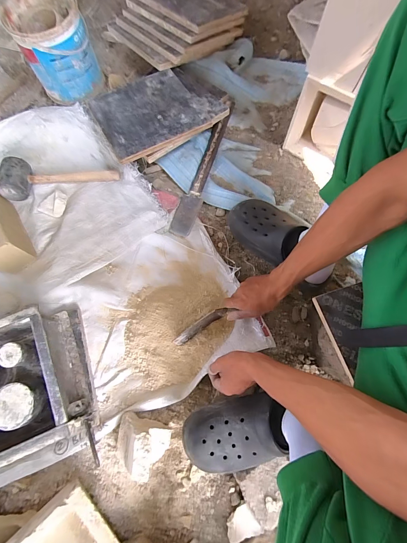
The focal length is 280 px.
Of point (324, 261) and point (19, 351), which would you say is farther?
point (19, 351)

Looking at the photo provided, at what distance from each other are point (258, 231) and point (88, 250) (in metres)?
0.397

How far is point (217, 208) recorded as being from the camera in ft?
2.278

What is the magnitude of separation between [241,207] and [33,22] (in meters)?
0.674

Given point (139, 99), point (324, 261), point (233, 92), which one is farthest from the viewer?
point (233, 92)

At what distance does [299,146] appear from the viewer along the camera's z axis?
697 millimetres

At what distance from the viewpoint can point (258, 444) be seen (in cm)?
45.8

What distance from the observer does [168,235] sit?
0.679 m

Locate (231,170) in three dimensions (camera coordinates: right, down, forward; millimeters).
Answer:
(72, -258, 705)

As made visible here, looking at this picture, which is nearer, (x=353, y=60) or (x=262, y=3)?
(x=353, y=60)

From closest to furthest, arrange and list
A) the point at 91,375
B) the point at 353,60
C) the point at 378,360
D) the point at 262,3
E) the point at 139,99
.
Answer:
the point at 378,360, the point at 353,60, the point at 91,375, the point at 139,99, the point at 262,3

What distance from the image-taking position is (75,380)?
56.0 cm

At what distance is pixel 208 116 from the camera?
2.233 feet

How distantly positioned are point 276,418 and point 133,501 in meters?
0.317

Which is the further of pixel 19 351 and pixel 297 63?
pixel 297 63

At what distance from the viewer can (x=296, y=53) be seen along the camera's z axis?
32.77 inches

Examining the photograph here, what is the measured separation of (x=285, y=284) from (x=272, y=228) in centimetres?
15.9

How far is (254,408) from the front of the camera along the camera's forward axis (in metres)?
0.480

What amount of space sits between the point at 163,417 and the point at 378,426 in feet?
1.357

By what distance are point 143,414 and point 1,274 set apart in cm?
45.4

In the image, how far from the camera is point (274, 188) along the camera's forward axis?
2.305ft

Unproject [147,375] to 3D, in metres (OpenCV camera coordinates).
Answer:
(-0.119, 0.220, 0.581)

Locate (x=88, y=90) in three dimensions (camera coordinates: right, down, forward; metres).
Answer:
(-0.312, -0.492, 0.753)
